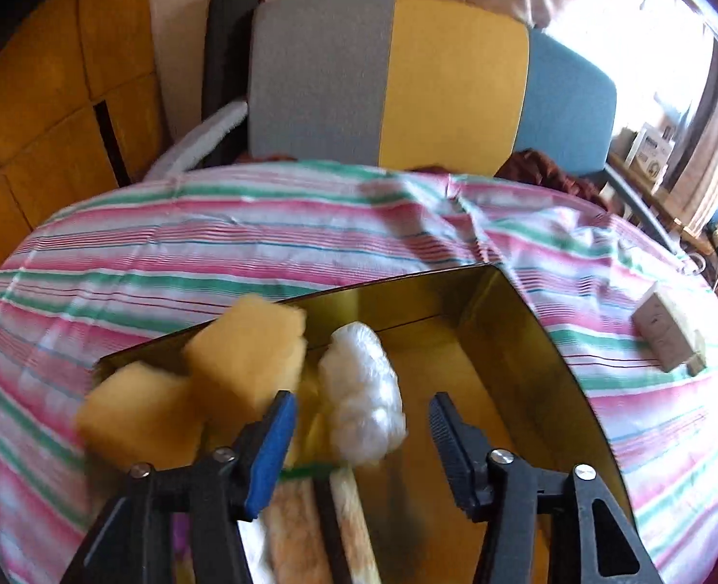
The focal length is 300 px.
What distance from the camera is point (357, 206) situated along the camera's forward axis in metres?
0.304

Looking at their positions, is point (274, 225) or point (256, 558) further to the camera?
point (274, 225)

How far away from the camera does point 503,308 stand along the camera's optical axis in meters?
0.185

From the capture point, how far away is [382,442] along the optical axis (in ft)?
0.449

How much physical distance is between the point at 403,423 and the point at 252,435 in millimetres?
92

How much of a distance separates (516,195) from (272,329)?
0.408 m

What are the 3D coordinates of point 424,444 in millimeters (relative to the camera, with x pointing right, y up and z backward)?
(39, -91, -159)

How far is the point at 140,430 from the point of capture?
0.339ft

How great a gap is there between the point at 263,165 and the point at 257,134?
53.6 cm

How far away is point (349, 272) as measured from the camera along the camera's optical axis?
243mm

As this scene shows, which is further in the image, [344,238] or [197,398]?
[344,238]

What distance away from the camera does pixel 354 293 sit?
16.9 centimetres

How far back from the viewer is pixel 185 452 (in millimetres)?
113

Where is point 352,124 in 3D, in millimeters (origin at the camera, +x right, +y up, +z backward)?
(-17, 454, -716)

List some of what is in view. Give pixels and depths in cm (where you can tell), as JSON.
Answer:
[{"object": "gold-lined box", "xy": [523, 327], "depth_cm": 16.9}, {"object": "white wad", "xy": [364, 391], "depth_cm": 14.3}, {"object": "small grey carton", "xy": [669, 332]}]

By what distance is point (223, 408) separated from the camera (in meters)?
0.114

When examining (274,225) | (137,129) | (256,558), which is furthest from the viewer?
(137,129)

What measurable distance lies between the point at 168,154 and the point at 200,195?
11.49 inches
